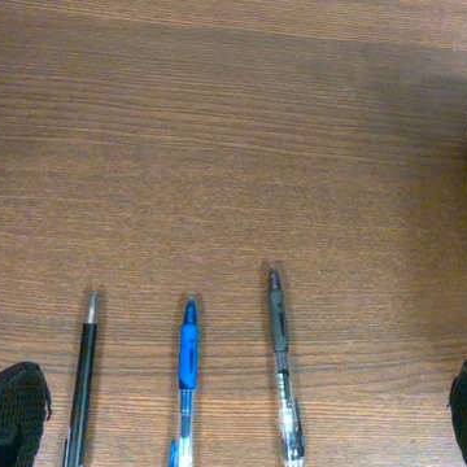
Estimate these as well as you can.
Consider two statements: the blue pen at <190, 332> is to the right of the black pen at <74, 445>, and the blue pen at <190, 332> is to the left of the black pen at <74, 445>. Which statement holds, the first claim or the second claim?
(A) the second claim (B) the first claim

B

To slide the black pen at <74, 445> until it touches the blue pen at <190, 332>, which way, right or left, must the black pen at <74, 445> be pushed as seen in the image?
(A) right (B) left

A

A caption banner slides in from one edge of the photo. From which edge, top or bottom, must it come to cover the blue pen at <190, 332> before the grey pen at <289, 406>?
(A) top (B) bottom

A

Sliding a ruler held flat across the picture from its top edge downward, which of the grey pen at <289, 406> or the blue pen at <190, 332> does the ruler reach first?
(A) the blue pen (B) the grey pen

A

